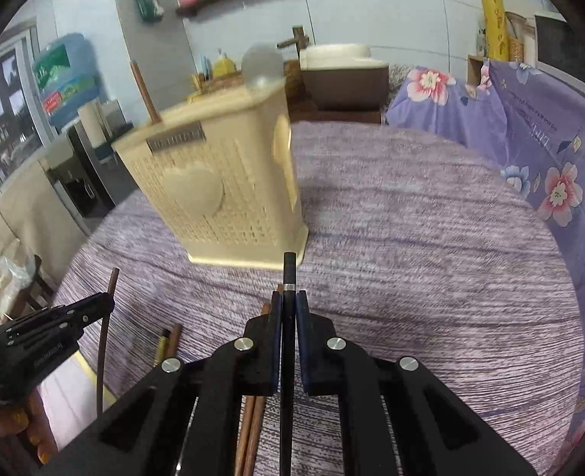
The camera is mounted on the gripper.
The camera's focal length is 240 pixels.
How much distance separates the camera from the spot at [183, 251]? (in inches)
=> Estimated at 10.6in.
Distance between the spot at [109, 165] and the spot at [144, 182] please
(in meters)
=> Around 0.783m, point to point.
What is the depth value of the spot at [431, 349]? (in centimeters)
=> 14.1cm, roughly.
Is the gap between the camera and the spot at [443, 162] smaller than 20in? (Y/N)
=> Y
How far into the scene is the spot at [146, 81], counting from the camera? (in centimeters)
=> 62.9cm, roughly.
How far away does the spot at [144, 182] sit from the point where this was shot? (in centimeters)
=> Looks like 17.0cm.
